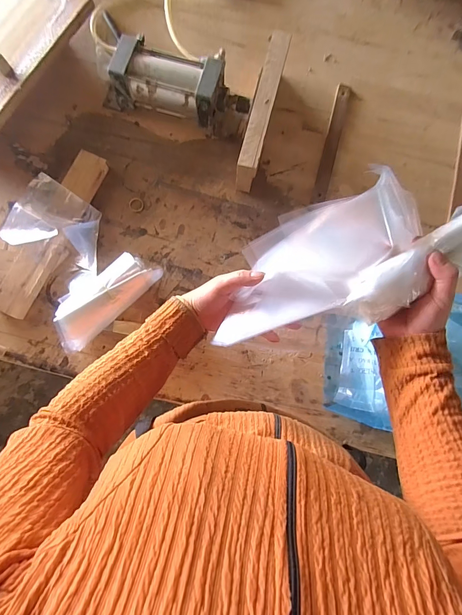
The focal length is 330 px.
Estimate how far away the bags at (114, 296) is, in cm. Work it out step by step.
Endpoints: (65, 350), (158, 267)
True size ≈ 19.7 cm
Size in the image = √((158 − 65)² + (350 − 267)²) = 125 px
Depth = focal length × true size ÷ size in the image = 330 × 19.7 ÷ 125 = 52.0 cm
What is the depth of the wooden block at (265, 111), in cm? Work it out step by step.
Endpoints: (282, 31), (241, 191)
True size ≈ 28.2 cm
Size in the image = √((282 − 241)² + (191 − 31)²) = 165 px
Depth = focal length × true size ÷ size in the image = 330 × 28.2 ÷ 165 = 56.4 cm
